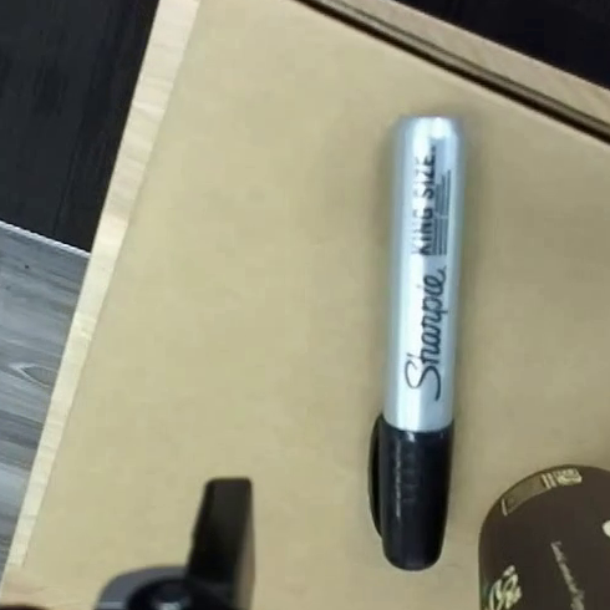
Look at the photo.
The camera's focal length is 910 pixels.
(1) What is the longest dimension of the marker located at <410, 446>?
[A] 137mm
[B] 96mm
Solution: [A]
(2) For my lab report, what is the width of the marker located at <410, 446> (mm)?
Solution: 20mm
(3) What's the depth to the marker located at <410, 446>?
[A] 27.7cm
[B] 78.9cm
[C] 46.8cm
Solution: [A]
